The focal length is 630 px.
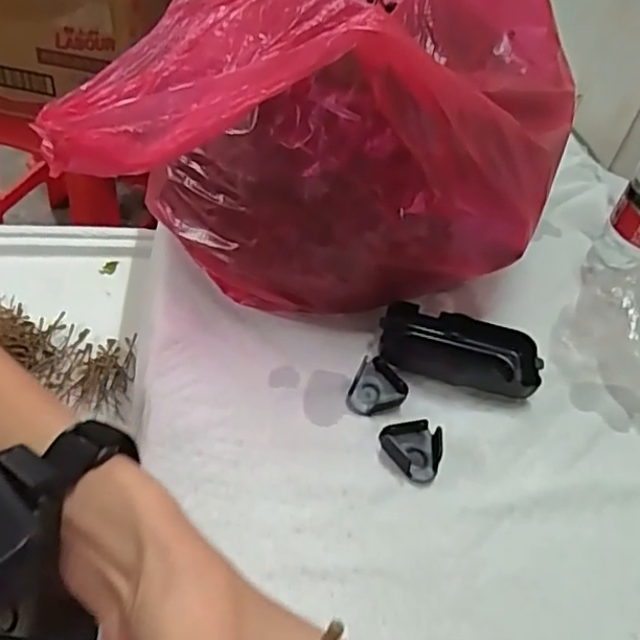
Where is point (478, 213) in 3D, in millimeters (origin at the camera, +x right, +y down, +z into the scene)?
(105, -72, 423)

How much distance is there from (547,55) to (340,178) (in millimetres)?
206

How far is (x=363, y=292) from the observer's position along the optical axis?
0.455 meters

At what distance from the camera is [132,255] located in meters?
1.016

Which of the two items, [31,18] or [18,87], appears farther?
[18,87]

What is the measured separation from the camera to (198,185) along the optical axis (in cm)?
44.0

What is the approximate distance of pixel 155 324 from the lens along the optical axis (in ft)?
1.493

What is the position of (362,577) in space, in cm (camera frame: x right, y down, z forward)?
(2.2, 13.7, 36.6)

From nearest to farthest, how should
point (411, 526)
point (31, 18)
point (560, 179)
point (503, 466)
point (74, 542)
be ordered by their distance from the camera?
1. point (74, 542)
2. point (411, 526)
3. point (503, 466)
4. point (560, 179)
5. point (31, 18)

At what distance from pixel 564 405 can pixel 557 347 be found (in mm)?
50

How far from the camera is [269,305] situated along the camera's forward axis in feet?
1.593

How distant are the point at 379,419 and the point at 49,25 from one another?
925 mm

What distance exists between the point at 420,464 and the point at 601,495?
11.7 cm

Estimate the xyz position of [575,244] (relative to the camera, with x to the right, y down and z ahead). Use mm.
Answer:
(240, -74, 609)

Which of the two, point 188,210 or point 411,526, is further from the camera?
point 188,210

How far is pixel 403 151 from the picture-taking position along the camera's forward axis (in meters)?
0.422

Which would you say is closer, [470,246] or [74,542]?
[74,542]

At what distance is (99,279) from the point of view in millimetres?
994

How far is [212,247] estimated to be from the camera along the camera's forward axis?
0.445m

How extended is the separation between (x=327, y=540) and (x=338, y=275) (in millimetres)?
162

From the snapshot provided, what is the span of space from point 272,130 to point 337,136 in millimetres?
43

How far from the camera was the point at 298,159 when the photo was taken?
0.406 meters

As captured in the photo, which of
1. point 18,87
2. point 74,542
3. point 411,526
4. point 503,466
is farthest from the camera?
point 18,87
